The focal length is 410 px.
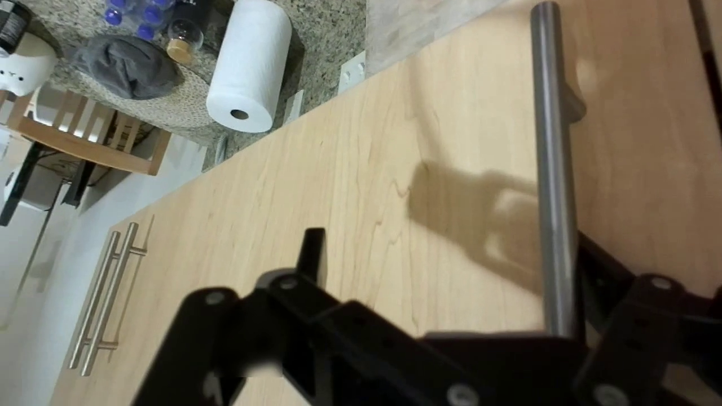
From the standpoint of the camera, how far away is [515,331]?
16.5cm

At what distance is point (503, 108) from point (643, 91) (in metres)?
0.060

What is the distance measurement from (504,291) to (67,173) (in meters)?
3.512

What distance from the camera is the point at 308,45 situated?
112.0 cm

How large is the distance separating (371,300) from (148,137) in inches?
69.41

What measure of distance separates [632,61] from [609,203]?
6.1 centimetres

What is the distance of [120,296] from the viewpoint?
593 mm

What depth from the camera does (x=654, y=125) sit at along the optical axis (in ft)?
0.505

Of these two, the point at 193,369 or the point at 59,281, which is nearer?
the point at 193,369

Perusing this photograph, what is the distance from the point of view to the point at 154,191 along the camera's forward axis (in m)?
1.888

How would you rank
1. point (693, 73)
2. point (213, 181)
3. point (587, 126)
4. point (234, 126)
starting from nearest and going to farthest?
1. point (693, 73)
2. point (587, 126)
3. point (213, 181)
4. point (234, 126)

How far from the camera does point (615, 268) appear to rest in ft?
0.416

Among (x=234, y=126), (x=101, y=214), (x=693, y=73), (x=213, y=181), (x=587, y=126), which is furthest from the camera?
(x=101, y=214)

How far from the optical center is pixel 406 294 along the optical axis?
0.214 metres

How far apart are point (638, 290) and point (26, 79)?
1.321m

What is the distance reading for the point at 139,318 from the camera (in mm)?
516

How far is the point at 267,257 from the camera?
1.091 feet

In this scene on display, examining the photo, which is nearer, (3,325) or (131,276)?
(131,276)

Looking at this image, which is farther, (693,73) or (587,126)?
(587,126)

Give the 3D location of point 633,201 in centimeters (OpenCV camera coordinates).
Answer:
(9.8, -0.1, 15.1)

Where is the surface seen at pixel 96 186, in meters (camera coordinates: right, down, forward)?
(-1.954, -0.124, 3.023)

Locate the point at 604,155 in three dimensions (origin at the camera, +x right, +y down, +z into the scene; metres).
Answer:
(0.095, -0.019, 0.164)
